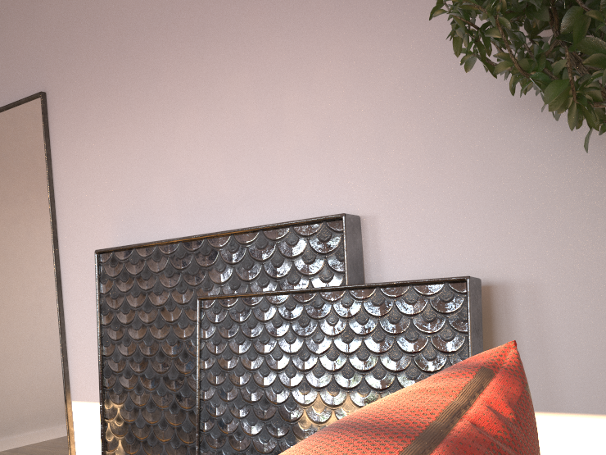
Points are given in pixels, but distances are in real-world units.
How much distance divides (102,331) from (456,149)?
5.41 ft

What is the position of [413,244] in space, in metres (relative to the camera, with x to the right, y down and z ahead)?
(0.34, 0.06, 2.28)

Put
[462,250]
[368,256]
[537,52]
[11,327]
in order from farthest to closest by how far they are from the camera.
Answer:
[11,327], [368,256], [462,250], [537,52]

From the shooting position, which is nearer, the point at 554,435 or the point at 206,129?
the point at 554,435

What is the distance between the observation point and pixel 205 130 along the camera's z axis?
2.80 m

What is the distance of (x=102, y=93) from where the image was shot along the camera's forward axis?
3.14 m

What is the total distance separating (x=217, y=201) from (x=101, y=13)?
41.6 inches

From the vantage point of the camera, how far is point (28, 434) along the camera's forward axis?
3.44 m

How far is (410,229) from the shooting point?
229 cm

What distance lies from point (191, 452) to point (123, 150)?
129 centimetres

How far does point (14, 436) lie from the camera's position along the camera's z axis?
3.51 metres

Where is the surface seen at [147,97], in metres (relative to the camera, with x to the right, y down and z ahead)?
(-0.63, -0.53, 2.98)

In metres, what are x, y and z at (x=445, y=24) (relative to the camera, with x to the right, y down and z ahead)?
(0.42, -0.60, 2.24)

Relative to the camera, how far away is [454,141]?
221 centimetres

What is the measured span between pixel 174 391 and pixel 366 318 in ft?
3.10

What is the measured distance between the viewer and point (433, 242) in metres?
2.24

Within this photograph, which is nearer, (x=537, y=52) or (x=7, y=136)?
(x=537, y=52)

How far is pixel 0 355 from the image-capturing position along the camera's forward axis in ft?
11.7

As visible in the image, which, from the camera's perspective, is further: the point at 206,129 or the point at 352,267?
the point at 206,129

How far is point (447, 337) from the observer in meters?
2.01

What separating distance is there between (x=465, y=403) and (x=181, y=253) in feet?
7.79

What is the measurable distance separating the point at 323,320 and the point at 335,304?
67 mm

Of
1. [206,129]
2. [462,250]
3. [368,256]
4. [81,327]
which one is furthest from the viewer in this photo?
[81,327]
